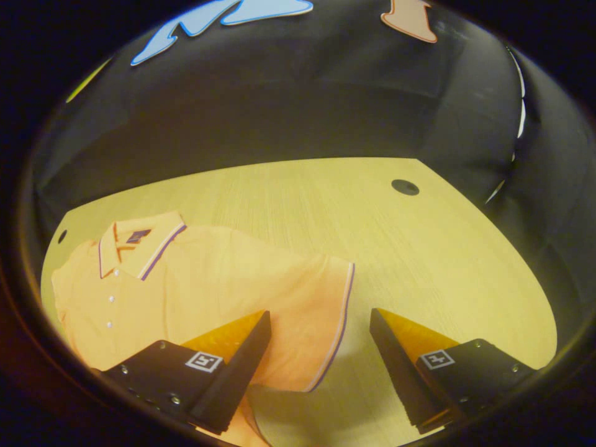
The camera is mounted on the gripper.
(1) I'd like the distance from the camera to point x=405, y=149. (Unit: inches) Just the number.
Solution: 15.6
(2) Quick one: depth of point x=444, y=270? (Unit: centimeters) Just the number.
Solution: 16.6
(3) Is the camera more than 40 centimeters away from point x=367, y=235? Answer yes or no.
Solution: No.
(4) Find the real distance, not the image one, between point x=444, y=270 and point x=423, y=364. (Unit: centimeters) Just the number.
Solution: 15.4
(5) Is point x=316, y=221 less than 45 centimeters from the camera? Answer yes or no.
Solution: Yes.
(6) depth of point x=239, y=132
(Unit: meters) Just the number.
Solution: 0.321
